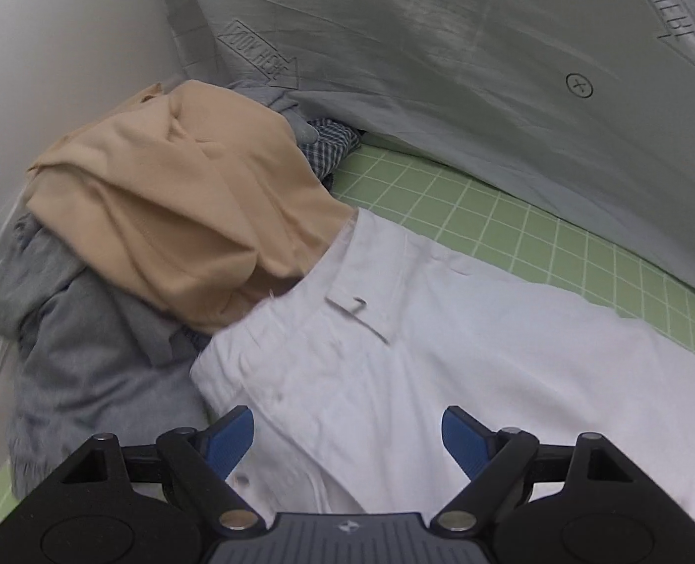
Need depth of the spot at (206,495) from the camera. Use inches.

around 2.4 inches

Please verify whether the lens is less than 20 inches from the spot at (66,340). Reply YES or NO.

YES

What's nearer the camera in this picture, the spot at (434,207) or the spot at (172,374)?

the spot at (172,374)

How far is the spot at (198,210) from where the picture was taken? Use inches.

around 7.3 inches

